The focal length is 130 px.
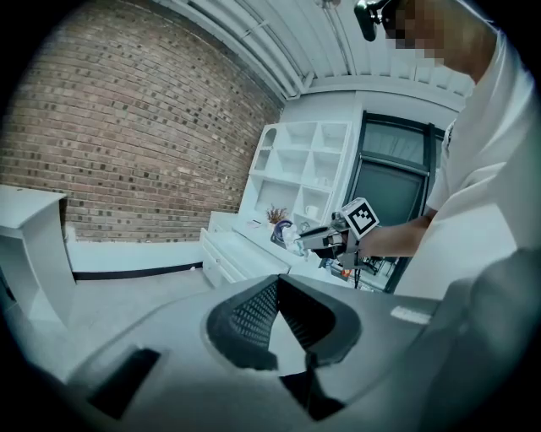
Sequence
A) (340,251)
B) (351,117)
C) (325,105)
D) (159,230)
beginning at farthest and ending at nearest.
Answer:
(325,105), (351,117), (159,230), (340,251)

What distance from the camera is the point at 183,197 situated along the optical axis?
43.29 inches

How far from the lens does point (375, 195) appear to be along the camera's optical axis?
1.253 meters

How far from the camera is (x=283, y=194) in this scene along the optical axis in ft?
4.949

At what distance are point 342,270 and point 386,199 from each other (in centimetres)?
99.3

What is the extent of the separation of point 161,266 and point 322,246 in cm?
154.2

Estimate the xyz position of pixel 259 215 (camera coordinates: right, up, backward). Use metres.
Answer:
(-0.179, -0.018, -1.642)

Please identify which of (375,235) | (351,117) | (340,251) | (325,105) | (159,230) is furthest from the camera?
(325,105)

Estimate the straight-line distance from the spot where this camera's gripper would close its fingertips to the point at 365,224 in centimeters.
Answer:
23.0

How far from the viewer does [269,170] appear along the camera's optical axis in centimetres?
131.3

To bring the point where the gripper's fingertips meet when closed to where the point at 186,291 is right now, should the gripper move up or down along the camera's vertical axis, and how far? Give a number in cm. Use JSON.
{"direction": "down", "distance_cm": 70.2}

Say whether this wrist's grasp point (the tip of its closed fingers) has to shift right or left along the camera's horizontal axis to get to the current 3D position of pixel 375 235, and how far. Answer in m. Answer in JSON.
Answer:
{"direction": "right", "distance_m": 0.224}

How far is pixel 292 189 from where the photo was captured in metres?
1.438

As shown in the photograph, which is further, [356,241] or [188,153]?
[188,153]

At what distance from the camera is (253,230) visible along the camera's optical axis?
111.1 centimetres

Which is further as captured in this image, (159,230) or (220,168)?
(220,168)

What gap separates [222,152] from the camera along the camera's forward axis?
1.258 meters

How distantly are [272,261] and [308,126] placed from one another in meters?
1.324

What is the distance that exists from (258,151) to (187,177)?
0.834 m

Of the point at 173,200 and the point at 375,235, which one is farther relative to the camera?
the point at 173,200

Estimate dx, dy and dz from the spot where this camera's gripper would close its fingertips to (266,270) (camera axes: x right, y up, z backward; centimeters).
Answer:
(-4.7, -30.2, -65.5)

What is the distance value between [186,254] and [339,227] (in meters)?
1.541

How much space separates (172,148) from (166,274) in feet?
4.184

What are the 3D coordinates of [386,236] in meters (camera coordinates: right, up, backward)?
(0.252, -0.050, -0.226)

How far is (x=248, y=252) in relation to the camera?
92.4 cm

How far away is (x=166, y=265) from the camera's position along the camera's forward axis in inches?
41.80

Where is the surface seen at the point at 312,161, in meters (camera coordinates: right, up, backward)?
(0.367, 0.493, -1.113)
